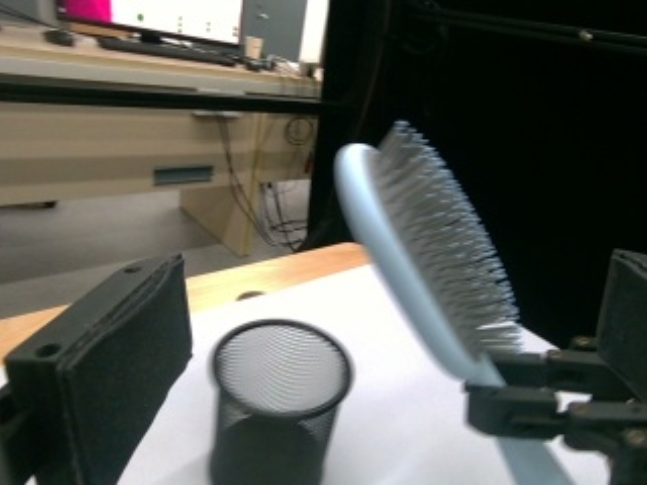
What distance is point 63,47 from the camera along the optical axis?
125.0 cm

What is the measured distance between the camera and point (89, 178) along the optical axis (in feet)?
4.475

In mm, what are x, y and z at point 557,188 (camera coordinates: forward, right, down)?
(1163, 639, -147)

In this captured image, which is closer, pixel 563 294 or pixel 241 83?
pixel 563 294

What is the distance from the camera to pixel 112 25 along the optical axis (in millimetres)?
1489

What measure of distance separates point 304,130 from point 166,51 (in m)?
0.553

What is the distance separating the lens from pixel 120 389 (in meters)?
0.070

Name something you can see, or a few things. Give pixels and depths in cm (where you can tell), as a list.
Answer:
- light blue hairbrush [423, 265]: 17.0 cm
- black mesh cup [278, 405]

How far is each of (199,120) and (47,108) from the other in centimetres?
42.1

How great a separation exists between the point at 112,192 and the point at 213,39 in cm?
71.0

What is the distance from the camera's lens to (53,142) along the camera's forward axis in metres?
1.251

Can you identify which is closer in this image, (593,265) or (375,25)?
(593,265)

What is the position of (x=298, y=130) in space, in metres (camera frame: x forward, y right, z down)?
(1.733, -0.097, -0.441)

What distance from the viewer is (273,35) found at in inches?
190.04

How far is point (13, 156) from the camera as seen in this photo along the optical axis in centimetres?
121.3

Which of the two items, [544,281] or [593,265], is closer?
[593,265]

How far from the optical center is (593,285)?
44.29 inches

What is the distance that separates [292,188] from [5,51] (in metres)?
1.035
